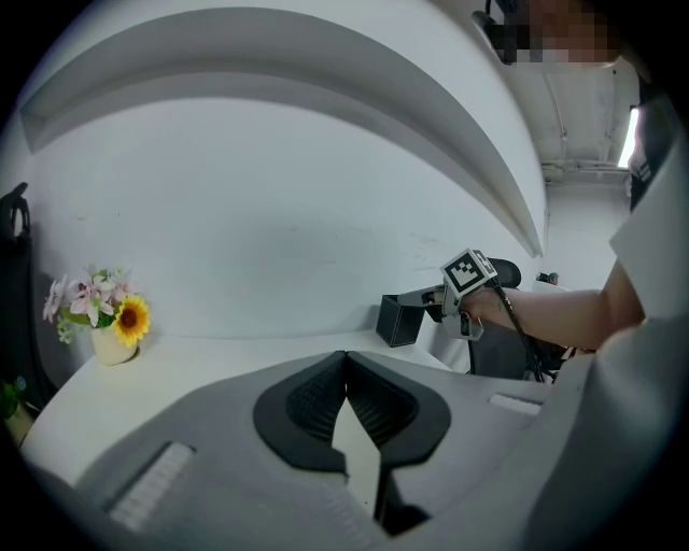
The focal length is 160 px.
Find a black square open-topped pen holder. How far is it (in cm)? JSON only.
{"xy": [398, 327], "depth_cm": 38.1}
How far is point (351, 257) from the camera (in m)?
0.414
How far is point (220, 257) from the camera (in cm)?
29.0
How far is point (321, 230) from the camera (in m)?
0.367
